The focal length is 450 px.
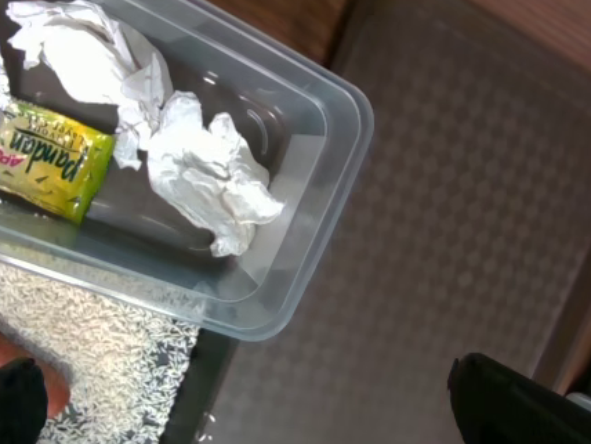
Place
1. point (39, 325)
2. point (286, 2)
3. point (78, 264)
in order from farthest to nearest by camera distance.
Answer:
point (286, 2) → point (39, 325) → point (78, 264)

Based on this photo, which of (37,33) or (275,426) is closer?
(37,33)

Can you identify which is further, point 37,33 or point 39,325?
point 39,325

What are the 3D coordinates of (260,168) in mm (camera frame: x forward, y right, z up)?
(262, -21, 31)

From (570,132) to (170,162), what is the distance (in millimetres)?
328

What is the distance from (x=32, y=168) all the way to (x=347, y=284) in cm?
22.7

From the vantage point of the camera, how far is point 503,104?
36.2 centimetres

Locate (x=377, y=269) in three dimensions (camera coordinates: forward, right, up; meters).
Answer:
(0.348, 0.061, -0.035)

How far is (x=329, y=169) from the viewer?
23.3cm

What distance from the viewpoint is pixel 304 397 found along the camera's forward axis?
346mm

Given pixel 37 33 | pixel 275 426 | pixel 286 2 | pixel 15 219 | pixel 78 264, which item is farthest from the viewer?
pixel 275 426

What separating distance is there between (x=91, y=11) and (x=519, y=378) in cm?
23.6

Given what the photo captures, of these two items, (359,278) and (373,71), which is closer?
(373,71)

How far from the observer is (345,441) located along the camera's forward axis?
1.203ft

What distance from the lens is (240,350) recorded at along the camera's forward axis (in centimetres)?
32.0

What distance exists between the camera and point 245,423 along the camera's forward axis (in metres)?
0.332

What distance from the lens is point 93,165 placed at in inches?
9.98

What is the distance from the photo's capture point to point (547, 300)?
41.4 centimetres

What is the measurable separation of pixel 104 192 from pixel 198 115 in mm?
81

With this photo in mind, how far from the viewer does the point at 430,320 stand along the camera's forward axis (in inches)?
14.71

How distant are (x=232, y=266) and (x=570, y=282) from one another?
1.010 ft

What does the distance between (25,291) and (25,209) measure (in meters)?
0.052

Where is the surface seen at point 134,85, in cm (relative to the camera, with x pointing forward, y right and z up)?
(22.0, -8.2, 6.9)
